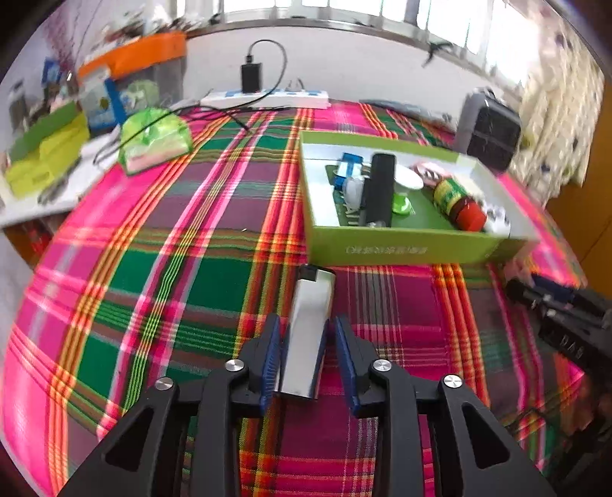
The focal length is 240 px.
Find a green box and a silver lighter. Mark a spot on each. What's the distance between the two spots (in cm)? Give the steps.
Green box: at (405, 249), depth ≈ 14.2 cm
Silver lighter: at (310, 328), depth ≈ 11.8 cm
Offset in the image plane ≈ 7.5 cm
Depth offset = 14.2 - 11.8 = 2.4 cm
Distance = √(offset in the image plane² + depth offset²) = √(7.5² + 2.4²) = 7.9 cm
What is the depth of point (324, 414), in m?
0.099
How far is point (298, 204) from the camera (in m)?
0.191
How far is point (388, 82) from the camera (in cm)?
49.2
